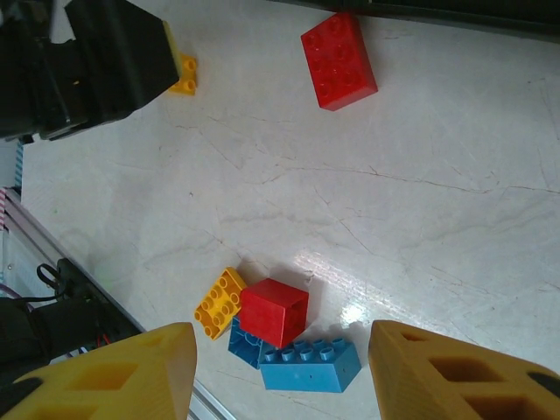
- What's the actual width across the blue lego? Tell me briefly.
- It measures about 3.3 cm.
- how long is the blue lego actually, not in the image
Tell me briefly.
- Around 7.2 cm, longest side.
